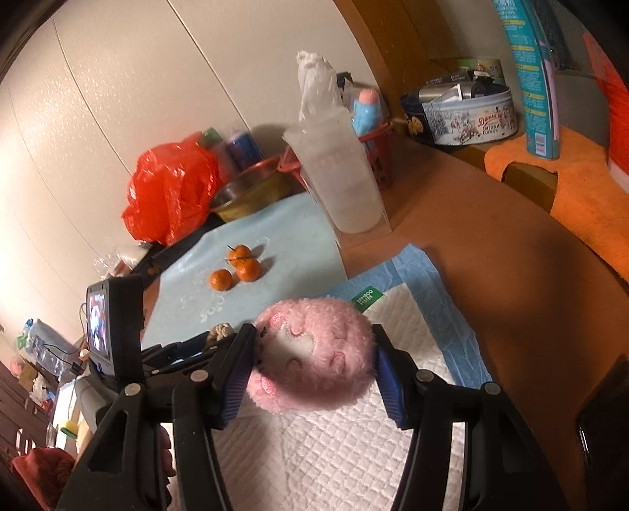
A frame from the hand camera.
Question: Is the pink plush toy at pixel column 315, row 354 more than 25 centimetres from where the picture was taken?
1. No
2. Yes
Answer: 1.

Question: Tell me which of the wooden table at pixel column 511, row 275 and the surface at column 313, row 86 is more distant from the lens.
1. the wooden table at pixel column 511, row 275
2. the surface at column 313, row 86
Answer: 2.

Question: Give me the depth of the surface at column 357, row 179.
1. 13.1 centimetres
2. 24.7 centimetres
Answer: 2.

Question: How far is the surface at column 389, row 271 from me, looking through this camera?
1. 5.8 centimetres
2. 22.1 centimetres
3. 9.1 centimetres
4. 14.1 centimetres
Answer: 2.

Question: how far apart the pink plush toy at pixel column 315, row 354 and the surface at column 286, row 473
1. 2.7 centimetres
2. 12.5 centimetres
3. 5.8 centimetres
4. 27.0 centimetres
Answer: 2.

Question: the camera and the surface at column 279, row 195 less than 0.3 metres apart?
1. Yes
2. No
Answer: 2.

